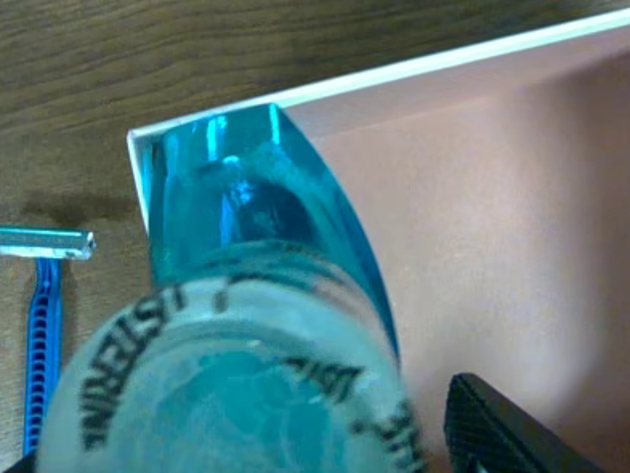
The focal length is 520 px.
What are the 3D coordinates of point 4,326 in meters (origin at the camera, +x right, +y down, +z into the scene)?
(-0.132, 0.038, 0.218)

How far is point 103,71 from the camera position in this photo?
212 millimetres

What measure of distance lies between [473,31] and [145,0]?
0.136m

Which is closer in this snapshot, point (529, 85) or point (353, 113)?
point (353, 113)

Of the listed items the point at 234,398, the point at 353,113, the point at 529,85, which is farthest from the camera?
the point at 529,85

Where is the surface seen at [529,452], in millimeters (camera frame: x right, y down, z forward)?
(27, 27, 66)

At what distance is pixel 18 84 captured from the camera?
213 millimetres

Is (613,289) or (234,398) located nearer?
(234,398)

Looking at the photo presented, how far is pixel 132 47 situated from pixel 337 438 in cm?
19.8

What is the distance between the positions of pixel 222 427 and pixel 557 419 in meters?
0.202

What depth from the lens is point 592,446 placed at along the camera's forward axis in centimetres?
22.0

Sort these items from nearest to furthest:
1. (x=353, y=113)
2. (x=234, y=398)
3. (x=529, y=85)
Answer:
(x=234, y=398) → (x=353, y=113) → (x=529, y=85)

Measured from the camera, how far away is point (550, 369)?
21.9 centimetres

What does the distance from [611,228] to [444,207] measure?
0.227 feet

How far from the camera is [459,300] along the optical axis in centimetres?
21.8

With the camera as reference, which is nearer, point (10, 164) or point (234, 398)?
point (234, 398)

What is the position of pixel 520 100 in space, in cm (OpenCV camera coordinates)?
(8.3, -5.6, 21.1)

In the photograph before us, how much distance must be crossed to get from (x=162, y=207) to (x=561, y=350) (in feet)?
0.601

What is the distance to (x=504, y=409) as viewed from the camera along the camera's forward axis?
7.8 centimetres

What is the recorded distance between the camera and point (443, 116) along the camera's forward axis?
0.212 metres

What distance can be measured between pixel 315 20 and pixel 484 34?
70 mm

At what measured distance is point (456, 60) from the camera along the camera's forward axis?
0.127 metres

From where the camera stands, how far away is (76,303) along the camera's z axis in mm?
218
